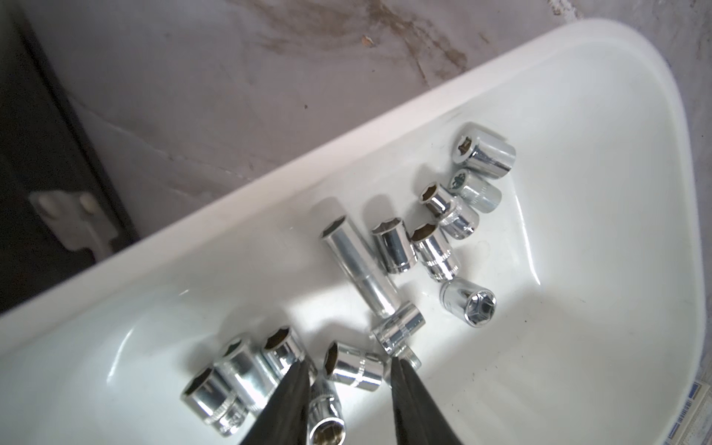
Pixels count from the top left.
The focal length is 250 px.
Prompt: How long do you think the short chrome socket located at <208, 394> is?
Response: It comes to about 2.7 cm.

Prompt: The short chrome socket located at <208, 394> is how far from the camera?
Response: Around 10.1 cm.

